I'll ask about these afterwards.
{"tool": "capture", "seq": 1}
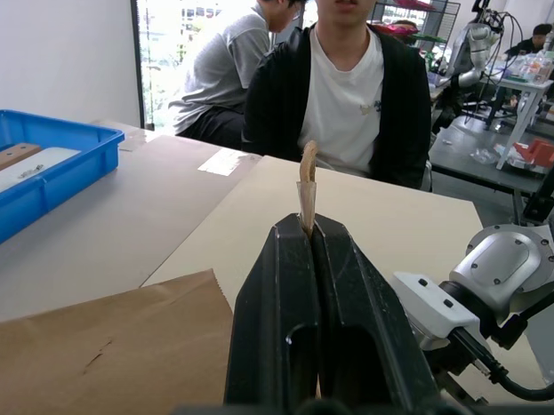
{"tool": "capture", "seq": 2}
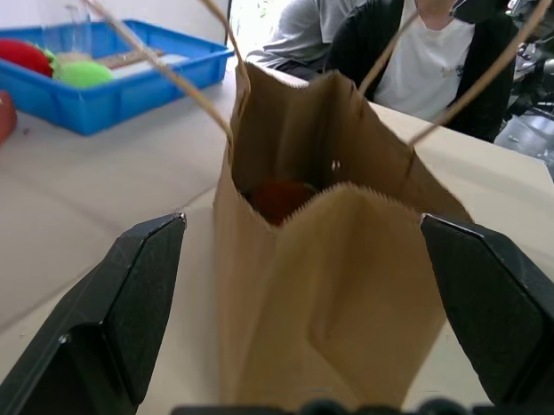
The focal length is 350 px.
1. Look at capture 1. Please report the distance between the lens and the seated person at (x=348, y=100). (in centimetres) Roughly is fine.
~88 centimeters.
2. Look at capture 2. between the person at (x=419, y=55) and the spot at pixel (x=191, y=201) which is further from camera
The person at (x=419, y=55).
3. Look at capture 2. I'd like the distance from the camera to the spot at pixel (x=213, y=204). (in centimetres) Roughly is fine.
~34 centimeters.
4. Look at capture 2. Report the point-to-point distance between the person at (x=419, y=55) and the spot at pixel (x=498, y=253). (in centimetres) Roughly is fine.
~97 centimeters.
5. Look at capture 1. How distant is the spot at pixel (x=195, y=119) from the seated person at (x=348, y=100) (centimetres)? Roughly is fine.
~69 centimeters.
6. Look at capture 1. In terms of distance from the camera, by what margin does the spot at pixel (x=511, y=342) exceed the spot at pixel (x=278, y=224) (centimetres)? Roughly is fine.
~18 centimeters.
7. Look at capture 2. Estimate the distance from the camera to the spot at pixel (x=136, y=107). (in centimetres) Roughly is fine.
~46 centimeters.
